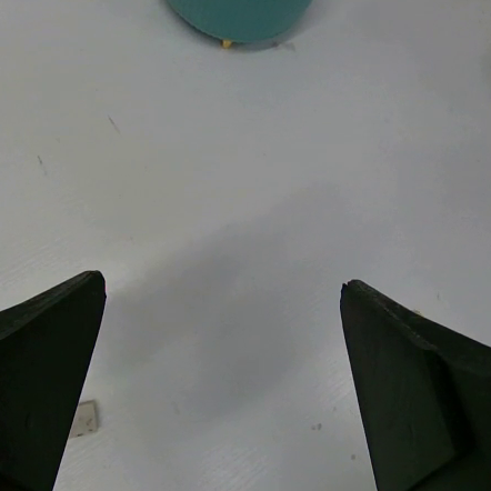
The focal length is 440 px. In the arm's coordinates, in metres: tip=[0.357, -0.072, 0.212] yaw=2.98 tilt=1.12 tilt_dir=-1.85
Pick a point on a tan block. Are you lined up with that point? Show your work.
Tan block: at (84, 417)
Going straight down, the gripper lands at: (168, 313)
Offset right in the picture ~ -0.056 m
Offset up in the picture ~ -0.073 m
Picture right, in the arm's axes = (cos(yaw), sin(yaw)) = (cos(2.98), sin(2.98)) = (-0.987, 0.161)
Picture up, in the arm's axes = (-sin(yaw), cos(yaw)) = (-0.161, -0.987)
Move = offset right * picture right + offset up * picture up = -0.056 * (-0.987, 0.161) + (-0.073) * (-0.161, -0.987) = (0.067, 0.063) m
Goal = tip + move = (0.357, -0.072) + (0.067, 0.063) = (0.424, -0.009) m
Length of the move = sqrt(0.067**2 + 0.063**2) = 0.092 m
Lined up (within 0.02 m)? 0.092 >= 0.02, so no
